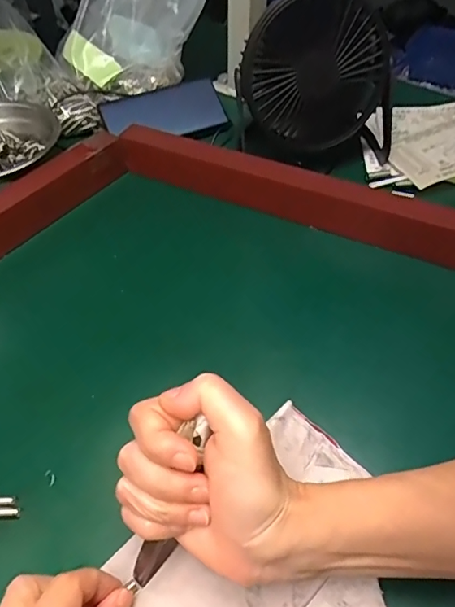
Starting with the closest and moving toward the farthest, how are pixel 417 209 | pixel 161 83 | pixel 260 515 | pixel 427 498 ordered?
pixel 260 515 → pixel 427 498 → pixel 417 209 → pixel 161 83

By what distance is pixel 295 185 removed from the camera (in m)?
0.42

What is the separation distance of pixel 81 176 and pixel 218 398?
312mm

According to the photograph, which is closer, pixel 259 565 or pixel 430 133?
pixel 259 565

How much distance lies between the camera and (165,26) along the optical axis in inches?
21.43

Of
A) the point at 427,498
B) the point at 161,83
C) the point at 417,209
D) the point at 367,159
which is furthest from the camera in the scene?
the point at 161,83

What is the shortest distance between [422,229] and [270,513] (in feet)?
0.90

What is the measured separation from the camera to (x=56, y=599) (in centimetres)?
20.0

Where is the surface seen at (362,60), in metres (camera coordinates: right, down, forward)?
(0.125, -0.223, 0.467)

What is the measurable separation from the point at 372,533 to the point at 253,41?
385 mm

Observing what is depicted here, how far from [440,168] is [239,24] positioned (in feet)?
0.84

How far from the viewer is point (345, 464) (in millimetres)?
285

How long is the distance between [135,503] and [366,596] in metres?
0.13

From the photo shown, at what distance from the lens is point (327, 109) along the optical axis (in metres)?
0.45

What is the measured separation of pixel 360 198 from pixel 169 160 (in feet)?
0.59

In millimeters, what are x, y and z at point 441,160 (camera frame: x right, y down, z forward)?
(203, -134, 472)

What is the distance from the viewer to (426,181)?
1.511 ft

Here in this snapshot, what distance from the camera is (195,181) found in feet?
1.53

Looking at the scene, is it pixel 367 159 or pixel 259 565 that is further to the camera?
pixel 367 159

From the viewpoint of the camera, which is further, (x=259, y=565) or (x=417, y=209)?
(x=417, y=209)

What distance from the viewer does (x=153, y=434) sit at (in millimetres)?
214

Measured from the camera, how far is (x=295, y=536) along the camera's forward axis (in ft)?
0.65

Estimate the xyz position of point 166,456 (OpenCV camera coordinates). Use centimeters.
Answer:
(-2.7, 6.9, 21.2)
